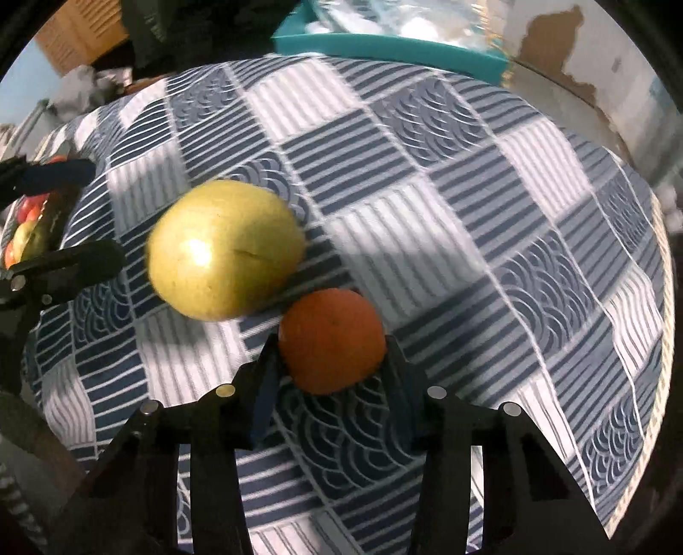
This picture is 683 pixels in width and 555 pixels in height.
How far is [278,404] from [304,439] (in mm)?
23

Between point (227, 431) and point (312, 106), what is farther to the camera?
point (312, 106)

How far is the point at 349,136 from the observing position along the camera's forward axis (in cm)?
16.7

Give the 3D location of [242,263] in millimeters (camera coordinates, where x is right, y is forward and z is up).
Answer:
(-34, 99, 5)

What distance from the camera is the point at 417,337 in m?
0.13

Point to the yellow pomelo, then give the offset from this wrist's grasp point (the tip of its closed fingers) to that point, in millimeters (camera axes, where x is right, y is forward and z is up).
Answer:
(224, 250), offset (-42, -34, 46)

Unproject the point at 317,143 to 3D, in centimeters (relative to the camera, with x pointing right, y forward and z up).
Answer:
(-0.9, 16.8, 9.3)

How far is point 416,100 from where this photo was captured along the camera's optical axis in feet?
0.52

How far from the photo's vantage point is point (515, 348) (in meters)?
0.12

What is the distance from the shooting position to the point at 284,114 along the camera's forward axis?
0.18m

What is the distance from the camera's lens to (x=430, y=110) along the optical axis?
157mm

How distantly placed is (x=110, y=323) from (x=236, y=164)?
15.1 cm

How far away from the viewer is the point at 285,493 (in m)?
0.10

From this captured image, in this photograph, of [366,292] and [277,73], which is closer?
[366,292]

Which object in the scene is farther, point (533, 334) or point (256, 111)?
point (256, 111)

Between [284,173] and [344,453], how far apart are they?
172 millimetres

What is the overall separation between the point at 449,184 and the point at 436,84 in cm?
9.2

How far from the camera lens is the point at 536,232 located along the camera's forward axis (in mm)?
135
